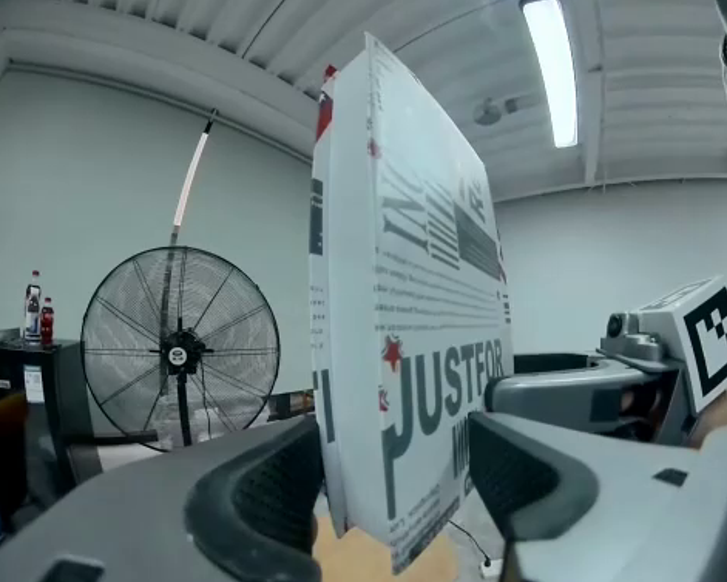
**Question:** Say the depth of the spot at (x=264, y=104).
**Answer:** 127 centimetres

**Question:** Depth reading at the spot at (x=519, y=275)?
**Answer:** 212 centimetres

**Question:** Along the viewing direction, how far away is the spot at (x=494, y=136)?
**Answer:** 165 centimetres

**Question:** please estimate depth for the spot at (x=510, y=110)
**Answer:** 134 centimetres

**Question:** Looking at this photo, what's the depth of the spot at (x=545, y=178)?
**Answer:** 196 centimetres

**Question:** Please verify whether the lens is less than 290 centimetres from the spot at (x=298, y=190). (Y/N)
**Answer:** Y

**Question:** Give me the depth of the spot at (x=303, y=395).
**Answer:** 167 centimetres

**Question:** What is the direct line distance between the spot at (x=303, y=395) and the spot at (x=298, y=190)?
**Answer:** 156 centimetres

